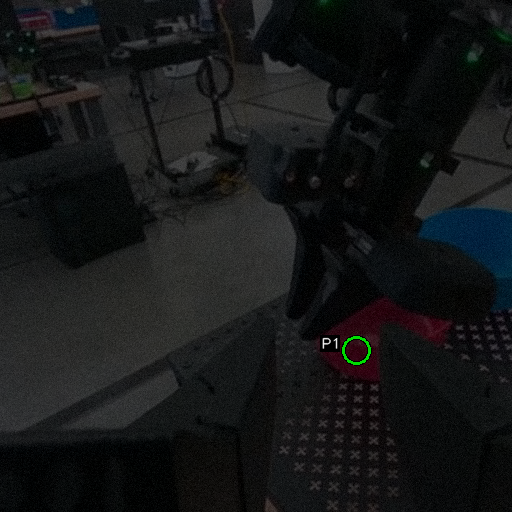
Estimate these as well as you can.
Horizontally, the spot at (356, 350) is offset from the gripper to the right.
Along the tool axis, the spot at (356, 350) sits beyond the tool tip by 18.7 cm.
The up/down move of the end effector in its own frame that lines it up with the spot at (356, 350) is 11.5 cm down.
